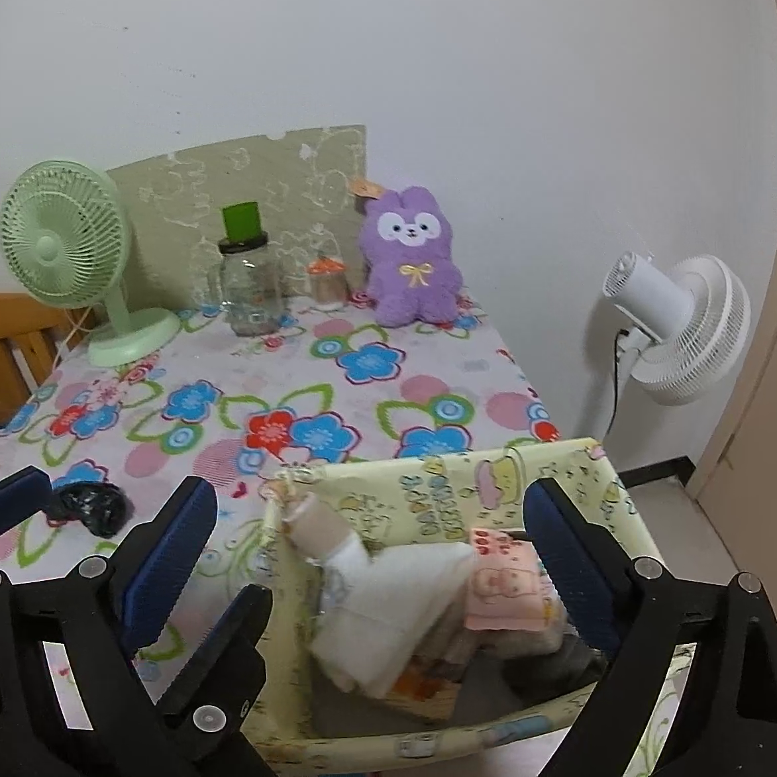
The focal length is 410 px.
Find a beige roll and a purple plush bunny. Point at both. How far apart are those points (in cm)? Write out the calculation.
Beige roll: at (320, 529), depth ~ 20.2 cm
Purple plush bunny: at (413, 258), depth ~ 54.2 cm
Gap across the image ~ 25.1 cm
Depth gap = 54.2 - 20.2 = 34.0 cm
Distance = sqrt(gap across the image**2 + depth gap**2) = sqrt(25.1**2 + 34.0**2) = 42.3 cm
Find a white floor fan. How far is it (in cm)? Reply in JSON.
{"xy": [677, 327], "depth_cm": 53.5}
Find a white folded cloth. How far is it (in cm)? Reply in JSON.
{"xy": [393, 605], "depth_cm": 16.8}
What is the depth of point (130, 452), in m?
0.374
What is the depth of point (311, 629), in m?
0.193
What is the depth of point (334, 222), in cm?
63.1
